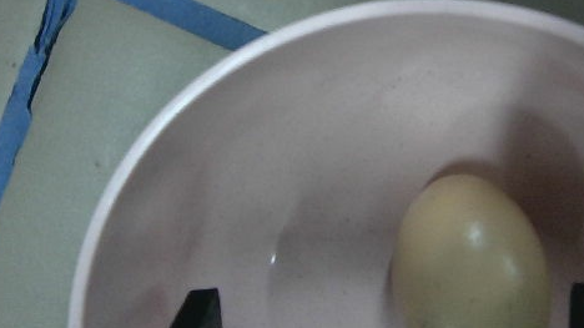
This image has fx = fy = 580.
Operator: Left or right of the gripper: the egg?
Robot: right
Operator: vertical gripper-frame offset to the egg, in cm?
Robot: up: 1.5 cm
